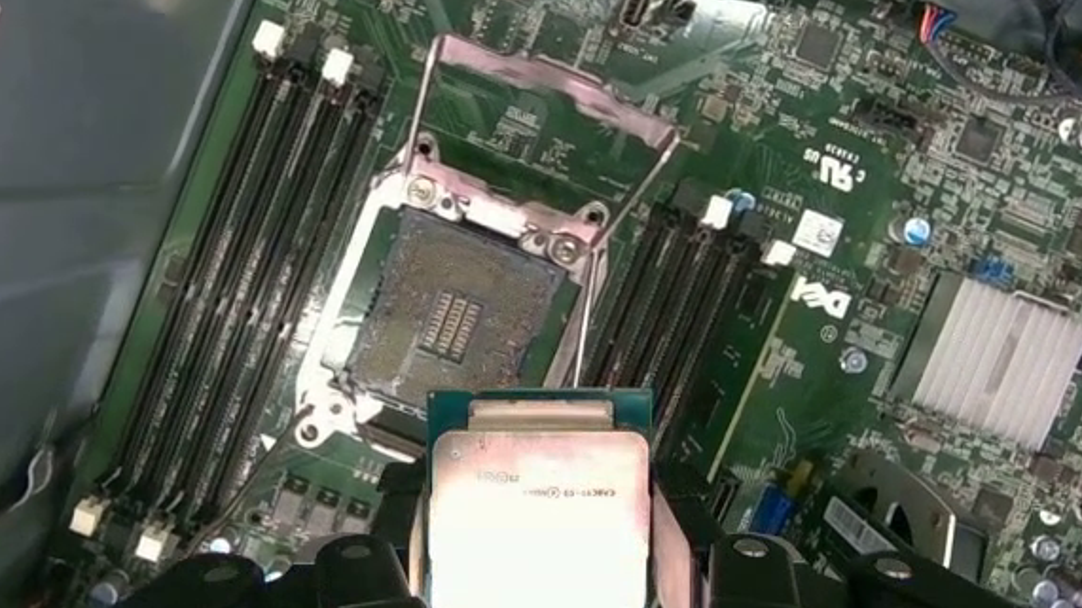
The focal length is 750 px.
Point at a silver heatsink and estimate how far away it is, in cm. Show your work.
Pixel: (993, 355)
Edge pixels: (920, 328), (1065, 388)
Size in the image = sqrt((1065 - 920)**2 + (388 - 328)**2) = 157 px
Real size ~ 4.6 cm
Depth = focal length * real size / size in the image = 750 * 4.6 / 157 = 22.0 cm
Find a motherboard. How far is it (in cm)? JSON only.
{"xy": [525, 146], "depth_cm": 22.9}
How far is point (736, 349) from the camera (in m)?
0.215
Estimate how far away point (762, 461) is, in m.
0.236
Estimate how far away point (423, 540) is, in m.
0.133
